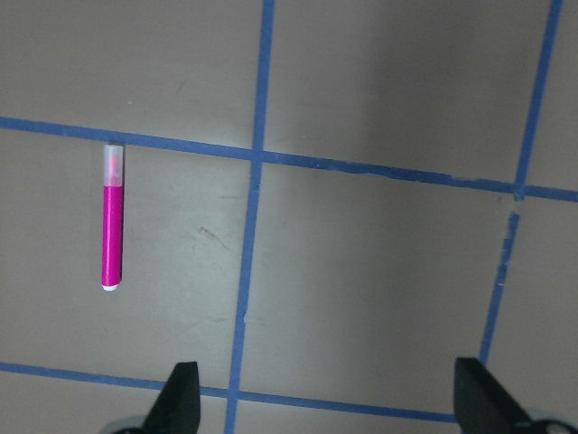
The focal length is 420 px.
Lining my fingers up with the pen takes a sideways move of 0.18 meters left.
For the fingertips to be even with the pen, the arm must advance 0.22 meters.
